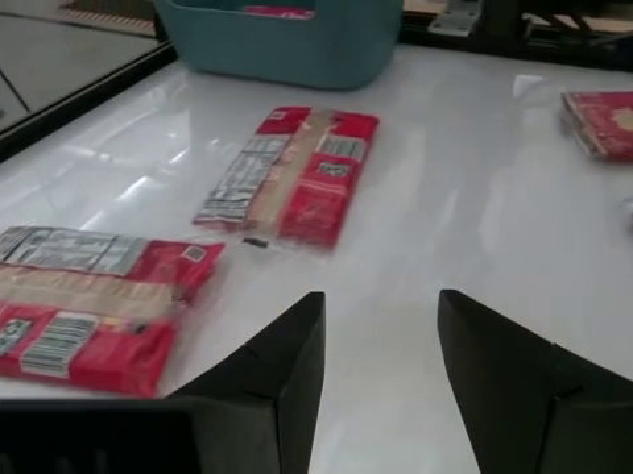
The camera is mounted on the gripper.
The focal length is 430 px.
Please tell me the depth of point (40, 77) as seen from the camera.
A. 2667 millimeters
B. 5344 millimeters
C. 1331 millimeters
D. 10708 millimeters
A. 2667 millimeters

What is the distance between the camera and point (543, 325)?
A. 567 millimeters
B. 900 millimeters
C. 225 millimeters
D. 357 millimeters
C. 225 millimeters

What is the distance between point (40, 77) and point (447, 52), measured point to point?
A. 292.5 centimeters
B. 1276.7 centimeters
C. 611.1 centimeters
A. 292.5 centimeters

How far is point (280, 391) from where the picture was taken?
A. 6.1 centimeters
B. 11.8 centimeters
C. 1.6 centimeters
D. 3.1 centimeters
A. 6.1 centimeters

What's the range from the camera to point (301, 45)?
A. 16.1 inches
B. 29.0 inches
A. 16.1 inches

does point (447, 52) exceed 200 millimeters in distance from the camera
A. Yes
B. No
A. Yes

